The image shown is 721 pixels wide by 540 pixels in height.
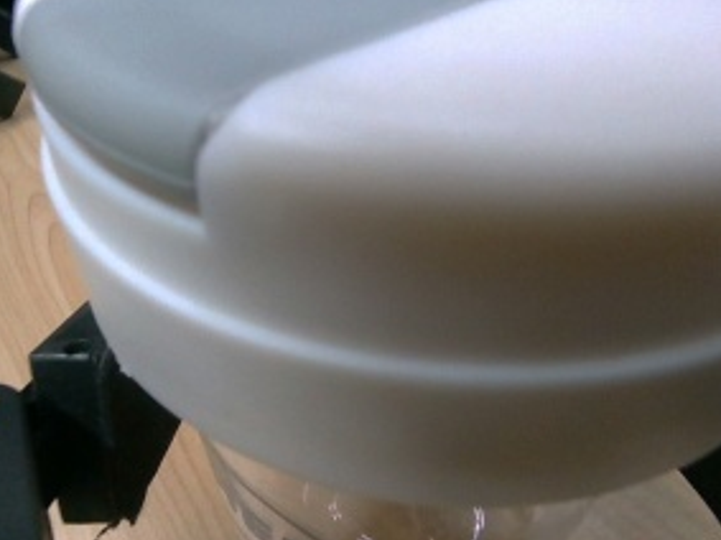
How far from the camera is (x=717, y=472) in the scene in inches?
3.01

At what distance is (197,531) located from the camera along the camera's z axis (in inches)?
5.26

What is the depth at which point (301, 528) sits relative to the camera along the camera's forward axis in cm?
9.5

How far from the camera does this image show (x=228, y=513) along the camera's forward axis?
0.444 feet

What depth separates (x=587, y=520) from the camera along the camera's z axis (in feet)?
0.421

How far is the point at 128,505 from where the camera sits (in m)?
0.075

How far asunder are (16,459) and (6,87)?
11.56 inches

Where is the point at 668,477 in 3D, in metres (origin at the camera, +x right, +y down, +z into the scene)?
(0.074, 0.050, 0.136)

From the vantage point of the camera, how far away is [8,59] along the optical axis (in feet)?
1.183

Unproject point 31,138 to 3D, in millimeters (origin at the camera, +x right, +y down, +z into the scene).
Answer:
(-169, -68, 277)

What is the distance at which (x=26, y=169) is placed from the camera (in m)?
0.256

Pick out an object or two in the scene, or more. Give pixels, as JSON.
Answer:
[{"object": "lid", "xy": [470, 207]}, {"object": "jar", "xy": [368, 525]}]

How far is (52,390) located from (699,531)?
13.6 centimetres
